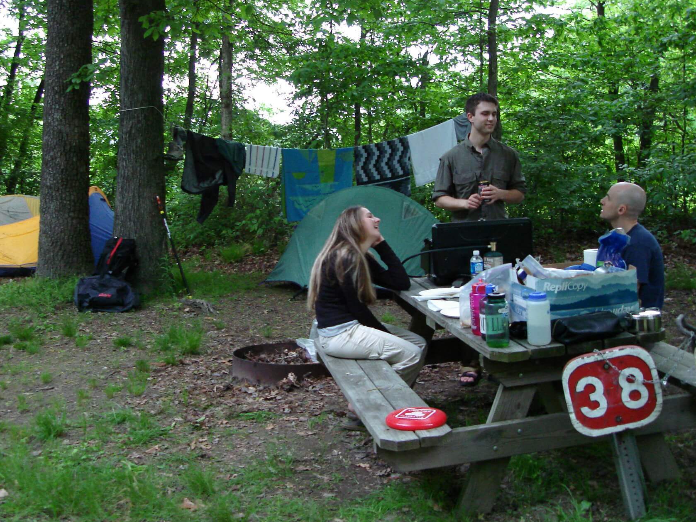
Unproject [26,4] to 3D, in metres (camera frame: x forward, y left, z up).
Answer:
(9.46, 4.70, 3.75)

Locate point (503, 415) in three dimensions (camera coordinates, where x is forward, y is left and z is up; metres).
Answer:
(2.84, -0.65, -0.65)

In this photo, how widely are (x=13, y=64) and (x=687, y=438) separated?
14.7 metres

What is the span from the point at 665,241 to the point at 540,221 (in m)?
1.73

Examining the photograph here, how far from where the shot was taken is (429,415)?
2.65 meters

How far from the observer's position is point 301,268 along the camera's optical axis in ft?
25.6

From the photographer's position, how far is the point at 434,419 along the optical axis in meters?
2.62

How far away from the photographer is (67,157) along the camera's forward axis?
744cm

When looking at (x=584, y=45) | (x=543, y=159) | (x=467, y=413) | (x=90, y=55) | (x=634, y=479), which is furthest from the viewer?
(x=584, y=45)

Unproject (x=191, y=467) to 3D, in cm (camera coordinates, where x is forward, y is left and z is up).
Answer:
(331, 78, -103)

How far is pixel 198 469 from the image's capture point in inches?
128

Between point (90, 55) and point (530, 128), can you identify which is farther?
point (530, 128)

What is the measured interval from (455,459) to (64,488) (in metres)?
1.76

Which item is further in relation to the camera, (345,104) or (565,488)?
(345,104)

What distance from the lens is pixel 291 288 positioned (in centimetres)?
803

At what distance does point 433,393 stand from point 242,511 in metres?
1.87

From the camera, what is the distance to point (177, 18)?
6.79 m

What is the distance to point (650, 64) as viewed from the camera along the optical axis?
10404mm

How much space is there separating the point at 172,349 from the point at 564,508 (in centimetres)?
355

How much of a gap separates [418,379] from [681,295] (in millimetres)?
3683

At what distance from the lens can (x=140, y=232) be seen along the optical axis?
7.09m

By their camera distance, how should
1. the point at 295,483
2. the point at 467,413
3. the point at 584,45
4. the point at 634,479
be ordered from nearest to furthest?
the point at 634,479 < the point at 295,483 < the point at 467,413 < the point at 584,45
